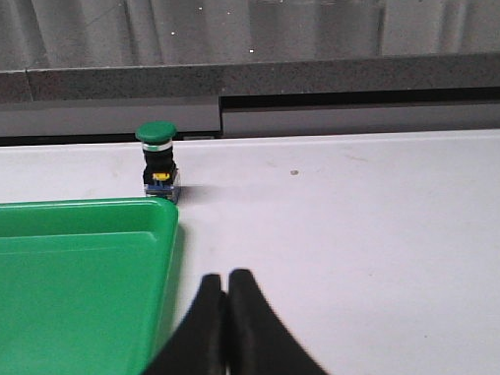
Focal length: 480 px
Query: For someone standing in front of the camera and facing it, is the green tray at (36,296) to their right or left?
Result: Right
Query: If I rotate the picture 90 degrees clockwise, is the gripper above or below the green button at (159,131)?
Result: Below
